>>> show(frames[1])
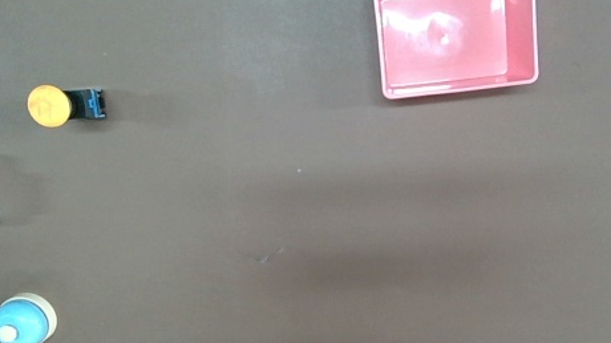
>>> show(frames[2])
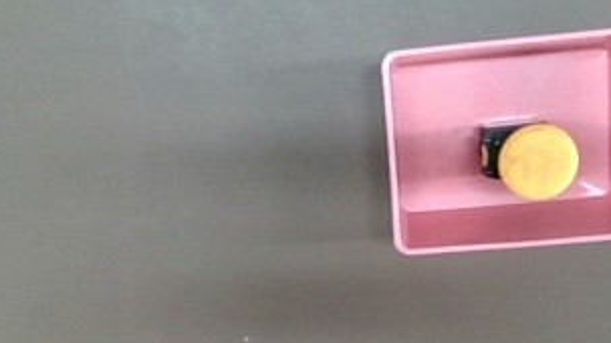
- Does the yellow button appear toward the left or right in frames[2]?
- right
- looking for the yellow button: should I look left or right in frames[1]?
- left
